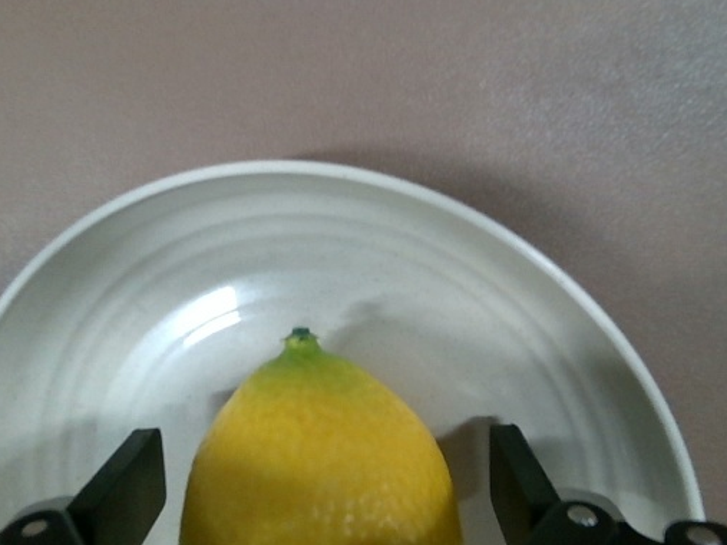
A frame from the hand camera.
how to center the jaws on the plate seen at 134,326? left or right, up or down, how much left: 5.5 cm, up: 3.3 cm
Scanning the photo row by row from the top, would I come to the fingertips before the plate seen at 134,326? no
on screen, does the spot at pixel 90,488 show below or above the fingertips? below
